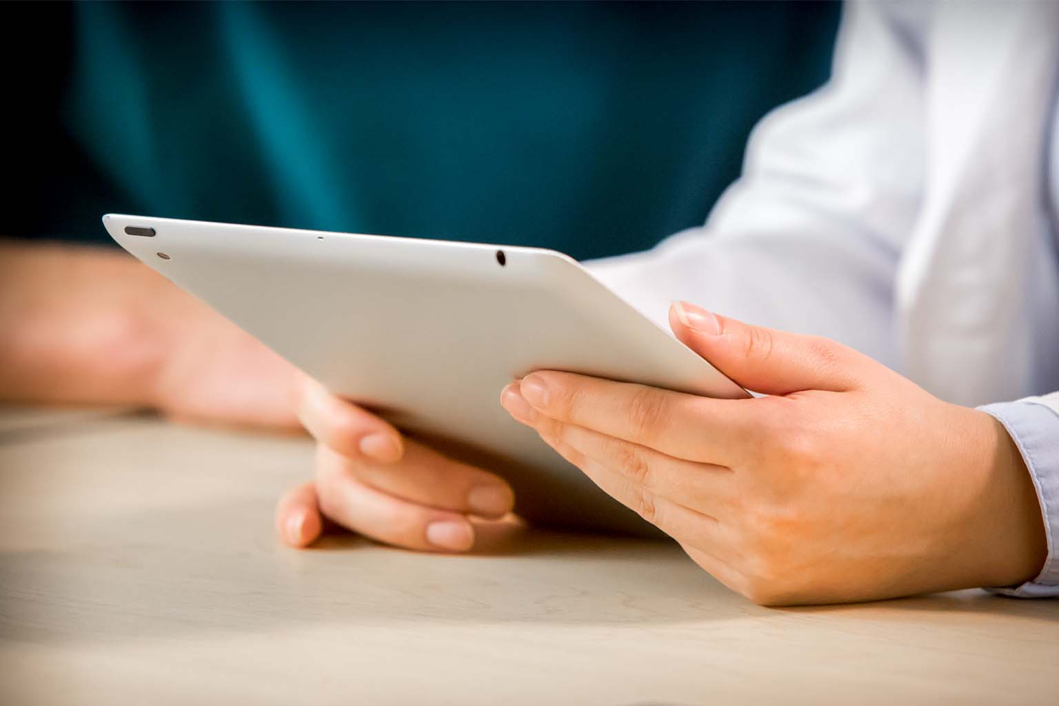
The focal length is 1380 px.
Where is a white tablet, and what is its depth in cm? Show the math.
Pixel: (431, 336)
Opposite edges: (103, 219), (744, 394)
Span in the image = √((744 - 103)² + (394 - 219)²) = 664 px
Real span ≈ 24.5 cm
Depth = focal length · real span / span in the image = 1380 · 24.5 / 664 = 50.9 cm
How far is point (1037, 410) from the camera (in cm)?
53.7
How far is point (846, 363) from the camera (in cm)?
51.7
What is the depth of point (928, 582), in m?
0.528
